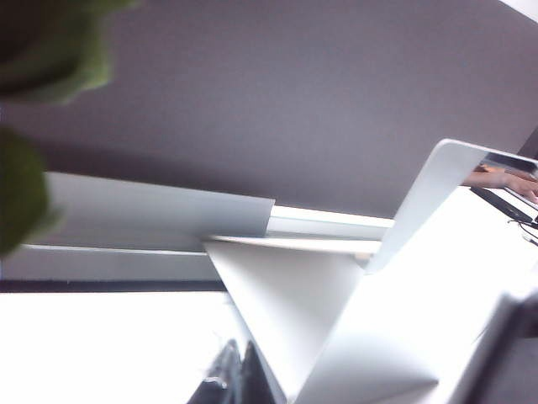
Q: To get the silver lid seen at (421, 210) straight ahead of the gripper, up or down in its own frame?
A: down
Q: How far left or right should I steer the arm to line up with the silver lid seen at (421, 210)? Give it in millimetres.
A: right 86
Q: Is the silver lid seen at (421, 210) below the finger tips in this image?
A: no
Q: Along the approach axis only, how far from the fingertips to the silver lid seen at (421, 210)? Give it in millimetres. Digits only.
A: 114
